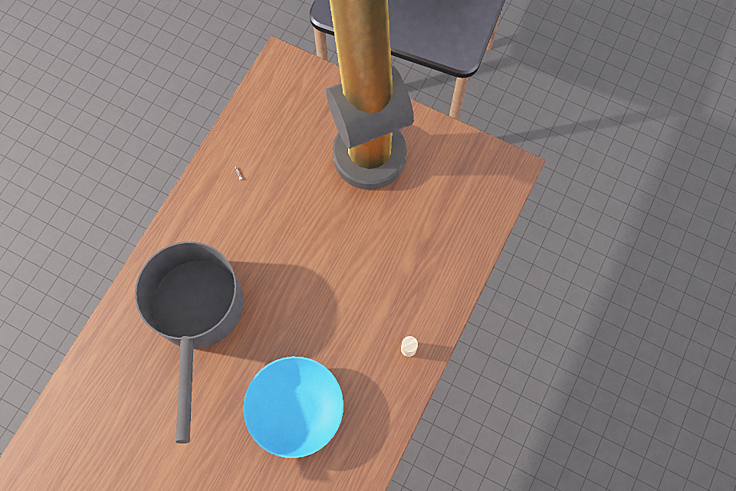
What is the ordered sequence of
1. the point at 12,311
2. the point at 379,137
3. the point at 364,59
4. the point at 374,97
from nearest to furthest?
the point at 364,59 < the point at 374,97 < the point at 379,137 < the point at 12,311

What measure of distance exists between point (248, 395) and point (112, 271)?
40.48 inches

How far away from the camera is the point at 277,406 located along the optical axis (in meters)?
1.313

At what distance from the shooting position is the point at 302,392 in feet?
4.332

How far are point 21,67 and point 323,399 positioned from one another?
165.4 centimetres

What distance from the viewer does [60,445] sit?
1297mm

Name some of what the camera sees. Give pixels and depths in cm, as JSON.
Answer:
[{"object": "pot", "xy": [188, 307], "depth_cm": 136.8}]

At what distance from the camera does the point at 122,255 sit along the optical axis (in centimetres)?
216.9

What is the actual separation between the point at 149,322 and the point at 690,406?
145.8 centimetres

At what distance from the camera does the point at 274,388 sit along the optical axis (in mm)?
1319

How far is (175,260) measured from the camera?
53.85 inches

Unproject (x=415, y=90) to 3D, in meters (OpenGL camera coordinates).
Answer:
(0.146, 0.470, -2.332)

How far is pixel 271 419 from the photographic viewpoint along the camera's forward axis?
1.305 m

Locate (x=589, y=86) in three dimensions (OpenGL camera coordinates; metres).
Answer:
(0.677, 0.485, -2.336)

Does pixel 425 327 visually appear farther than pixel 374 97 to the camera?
Yes

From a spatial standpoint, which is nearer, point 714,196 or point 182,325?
point 182,325

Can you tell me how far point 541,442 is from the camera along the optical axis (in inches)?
78.90

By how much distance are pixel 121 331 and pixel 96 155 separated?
106.4cm
